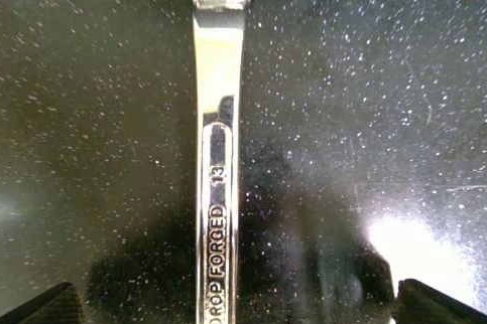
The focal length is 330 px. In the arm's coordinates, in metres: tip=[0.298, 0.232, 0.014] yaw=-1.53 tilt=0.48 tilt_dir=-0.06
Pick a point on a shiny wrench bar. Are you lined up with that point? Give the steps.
Shiny wrench bar: pixel (219, 202)
Spot straight below the gripper: (231, 297)
Gap right in the picture ≈ -0.004 m
Gap up in the picture ≈ 0.029 m
Picture right, in the arm's axes = (cos(yaw), sin(yaw)) = (cos(-1.53), sin(-1.53)) = (0.041, -0.999)
Picture up, in the arm's axes = (-sin(yaw), cos(yaw)) = (0.999, 0.041)
Move = gap right × picture right + gap up × picture up = -0.004 × (0.041, -0.999) + 0.029 × (0.999, 0.041) = (0.029, 0.005) m
New position = tip + move = (0.298, 0.232) + (0.029, 0.005) = (0.327, 0.237) m
Distance to move = √(0.029² + 0.005²) = 0.029 m
Lined up (within 0.02 m)? 0.029 ≥ 0.02, so no
